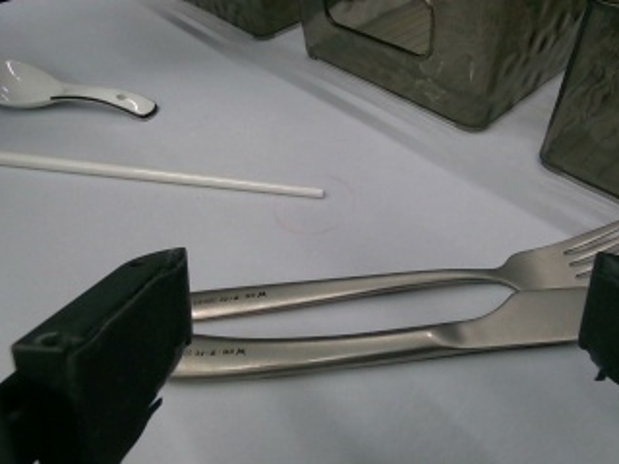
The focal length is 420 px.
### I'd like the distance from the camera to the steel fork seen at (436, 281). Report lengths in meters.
0.16 meters

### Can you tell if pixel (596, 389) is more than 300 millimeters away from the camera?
nope

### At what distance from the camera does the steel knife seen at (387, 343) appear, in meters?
0.15 meters

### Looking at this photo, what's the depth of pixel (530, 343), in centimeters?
14 centimeters

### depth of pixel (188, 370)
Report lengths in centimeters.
15 centimeters

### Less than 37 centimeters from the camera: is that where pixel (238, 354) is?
yep

